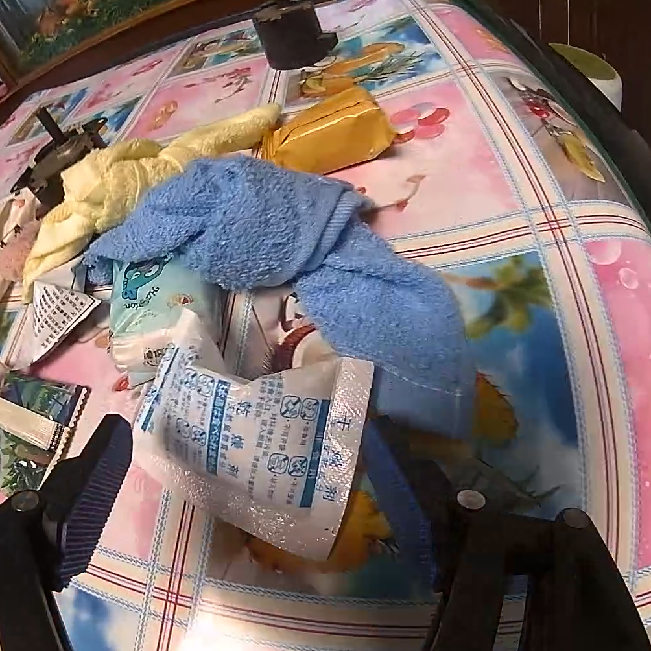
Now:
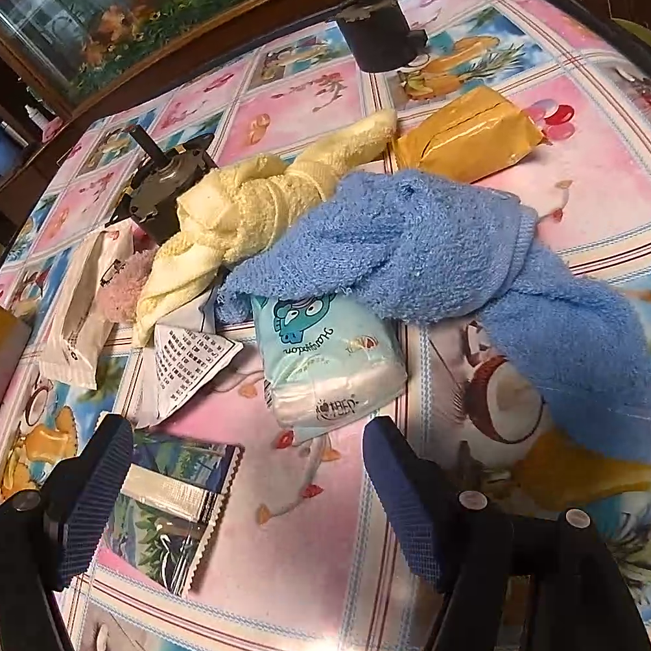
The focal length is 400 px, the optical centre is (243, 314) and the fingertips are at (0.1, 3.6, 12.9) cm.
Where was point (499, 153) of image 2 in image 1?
[356, 148]
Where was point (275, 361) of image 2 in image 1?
[118, 314]
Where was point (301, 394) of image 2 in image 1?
[132, 342]
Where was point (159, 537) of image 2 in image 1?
[17, 462]
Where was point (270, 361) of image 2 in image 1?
[114, 314]
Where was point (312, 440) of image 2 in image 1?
[143, 385]
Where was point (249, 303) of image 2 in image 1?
[111, 266]
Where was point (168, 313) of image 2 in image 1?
[46, 272]
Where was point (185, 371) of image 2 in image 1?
[53, 322]
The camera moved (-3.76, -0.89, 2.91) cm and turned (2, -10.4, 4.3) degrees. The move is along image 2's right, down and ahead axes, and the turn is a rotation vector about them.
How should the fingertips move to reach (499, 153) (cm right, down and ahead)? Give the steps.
Match in image 1: (356, 148)
Lens distortion: too large to triangulate
Depth by eye ≈ 15.3 cm
Right of the camera ≈ 12.4 cm
Down from the camera ≈ -7.8 cm
Offset = (right, down, depth) - fingertips = (12.4, -7.8, 15.3) - (0.1, 3.6, 12.9) = (12.3, -11.4, 2.4) cm
Between the fingers? no
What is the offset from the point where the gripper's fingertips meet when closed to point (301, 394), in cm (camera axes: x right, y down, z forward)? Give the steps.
Match in image 1: (132, 342)
Lens distortion: small
With the camera's turn undone = (132, 342) rotated by (-2, 10.4, -4.3) degrees = (210, 360)
Shift in x = 210 - 301 = -91 px
Pixels from centre = 210 - 243 = -33 px
Depth = (focal length * move right - pixels from centre * move ahead) / shift = (400 * (-3.76) - (-33) * 2.91) / (-91) = (-1504 - (-96.03)) / (-91) = -1407.97 / (-91) = 15.5 cm
Right of the camera = (x - centre x) * depth / focal length = (301 - 243) * 15.5 / 400 = 2.2 cm
Down from the camera = (y - centre y) * depth / focal length = (394 - 314) * 15.5 / 400 = 3.1 cm
Offset = (right, down, depth) - fingertips = (2.2, 3.1, 15.5) - (0.1, 3.6, 12.9) = (2.1, -0.5, 2.6) cm
Between the fingers? no
